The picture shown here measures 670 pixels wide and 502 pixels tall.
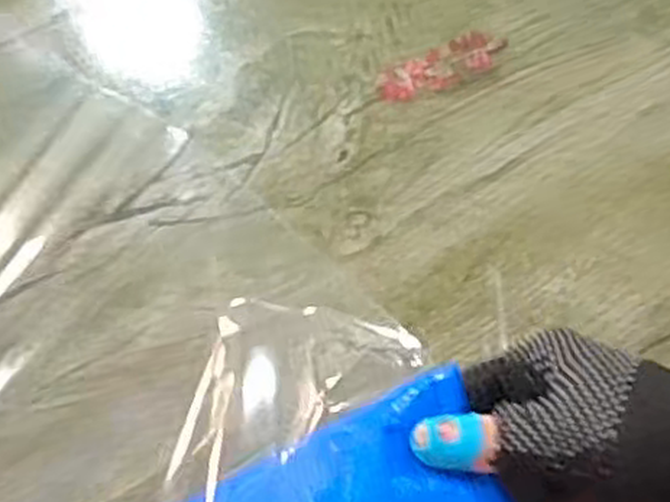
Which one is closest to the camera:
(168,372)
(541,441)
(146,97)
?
(541,441)

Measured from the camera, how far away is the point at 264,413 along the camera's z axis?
0.367 meters

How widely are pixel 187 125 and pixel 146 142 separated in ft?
0.073

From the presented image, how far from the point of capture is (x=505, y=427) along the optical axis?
333 mm

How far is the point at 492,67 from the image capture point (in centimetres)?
47.7

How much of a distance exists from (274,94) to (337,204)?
0.074 m

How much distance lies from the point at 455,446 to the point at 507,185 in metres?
0.161

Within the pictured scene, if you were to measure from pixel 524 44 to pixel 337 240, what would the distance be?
0.152 metres

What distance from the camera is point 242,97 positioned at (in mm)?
482

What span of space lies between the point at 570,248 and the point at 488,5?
150mm

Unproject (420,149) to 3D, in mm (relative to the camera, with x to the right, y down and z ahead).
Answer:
(44, -53, 462)

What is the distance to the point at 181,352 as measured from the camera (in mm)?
436

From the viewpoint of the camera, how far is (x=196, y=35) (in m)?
0.497

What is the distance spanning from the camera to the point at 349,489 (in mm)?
339

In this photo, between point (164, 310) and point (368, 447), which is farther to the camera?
point (164, 310)

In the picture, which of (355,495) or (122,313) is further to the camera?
(122,313)

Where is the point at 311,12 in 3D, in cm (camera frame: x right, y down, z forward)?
(-1.2, -13.2, 49.9)

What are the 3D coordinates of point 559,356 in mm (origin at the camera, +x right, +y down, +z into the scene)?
(89, 42, 349)

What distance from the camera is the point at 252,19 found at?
0.500m

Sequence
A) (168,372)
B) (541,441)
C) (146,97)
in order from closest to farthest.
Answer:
(541,441) < (168,372) < (146,97)

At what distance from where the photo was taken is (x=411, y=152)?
1.512 feet

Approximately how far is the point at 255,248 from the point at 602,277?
0.173 metres

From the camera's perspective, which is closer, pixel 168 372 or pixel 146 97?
pixel 168 372
